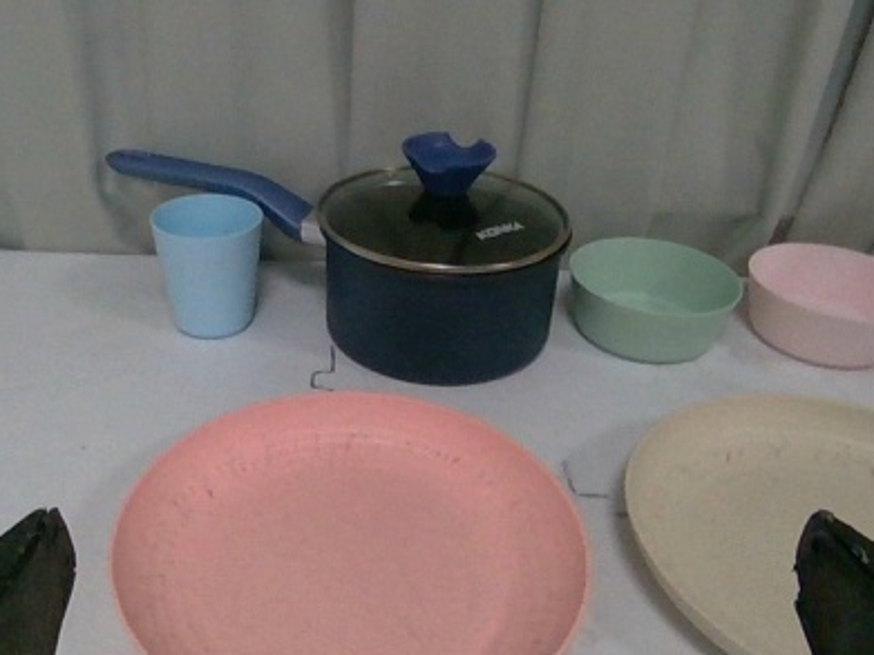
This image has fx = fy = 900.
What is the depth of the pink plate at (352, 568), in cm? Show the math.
Actual size ~ 21.7 cm
Edges: (112, 571), (589, 571)
Size in pixels = 589 - 112 = 477 px
Distance = focal length * actual size / size in pixels = 900 * 21.7 / 477 = 40.9 cm
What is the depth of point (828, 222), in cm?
68.5
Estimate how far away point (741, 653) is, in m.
0.38
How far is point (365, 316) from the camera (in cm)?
58.1
